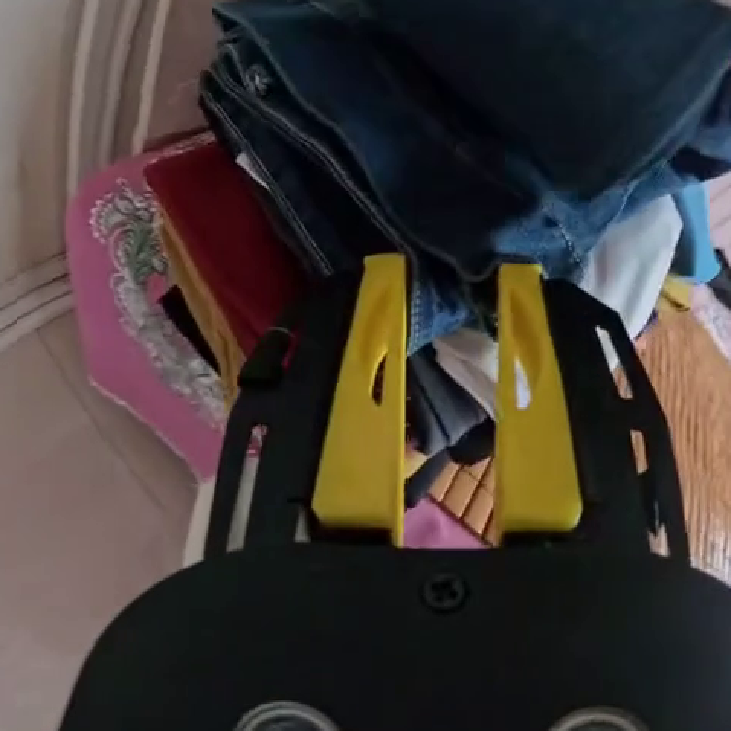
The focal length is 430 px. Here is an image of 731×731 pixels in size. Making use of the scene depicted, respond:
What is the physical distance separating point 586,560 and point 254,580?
46 millimetres

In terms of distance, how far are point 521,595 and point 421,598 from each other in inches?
0.51

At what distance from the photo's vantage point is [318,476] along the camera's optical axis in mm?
77

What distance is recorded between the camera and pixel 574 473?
2.69 inches

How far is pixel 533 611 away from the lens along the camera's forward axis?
5.1 cm

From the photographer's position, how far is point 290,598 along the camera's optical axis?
5.8 cm

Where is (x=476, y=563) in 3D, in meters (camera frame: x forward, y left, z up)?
(0.057, -0.014, -0.028)

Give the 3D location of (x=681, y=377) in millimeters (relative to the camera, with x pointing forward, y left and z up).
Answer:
(811, -702, -65)

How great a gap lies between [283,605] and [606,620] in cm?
4.3

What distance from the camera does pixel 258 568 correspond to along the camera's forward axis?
61mm

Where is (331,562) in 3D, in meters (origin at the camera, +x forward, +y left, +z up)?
(0.061, 0.006, -0.028)

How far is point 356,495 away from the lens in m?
0.073

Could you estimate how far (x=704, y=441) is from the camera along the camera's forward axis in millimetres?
741

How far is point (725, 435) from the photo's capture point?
81.7 centimetres

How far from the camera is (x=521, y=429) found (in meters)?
0.076
